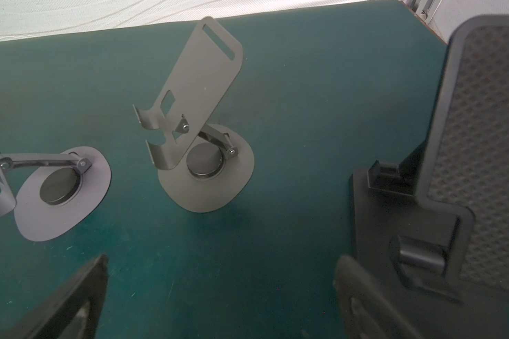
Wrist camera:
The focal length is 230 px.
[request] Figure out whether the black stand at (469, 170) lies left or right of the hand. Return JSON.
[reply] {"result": "right"}
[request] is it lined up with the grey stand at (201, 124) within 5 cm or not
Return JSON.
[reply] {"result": true}
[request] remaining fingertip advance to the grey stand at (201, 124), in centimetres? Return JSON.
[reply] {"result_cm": 6.2}
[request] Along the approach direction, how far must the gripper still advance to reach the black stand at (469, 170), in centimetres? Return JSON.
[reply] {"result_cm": 0.9}
